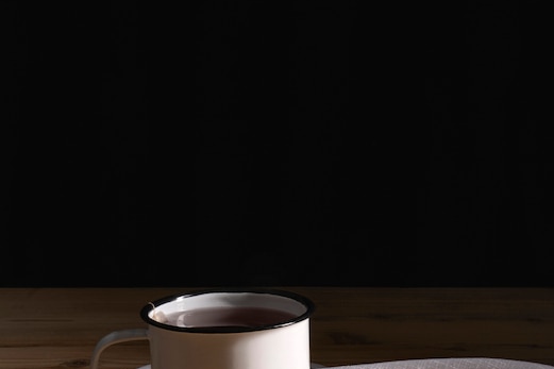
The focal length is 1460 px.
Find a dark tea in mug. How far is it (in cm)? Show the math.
Position in the image: (230, 317)
Endpoints: (167, 318), (292, 316)
Size in pixels = sqrt((292 - 167)^2 + (318 - 316)^2) = 125 px
Real size: about 6.6 cm
Depth = focal length * real size / size in pixels = 1460 * 6.6 / 125 = 77.1 cm
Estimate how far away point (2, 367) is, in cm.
92.4
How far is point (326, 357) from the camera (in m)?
0.948
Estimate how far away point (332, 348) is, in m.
0.975
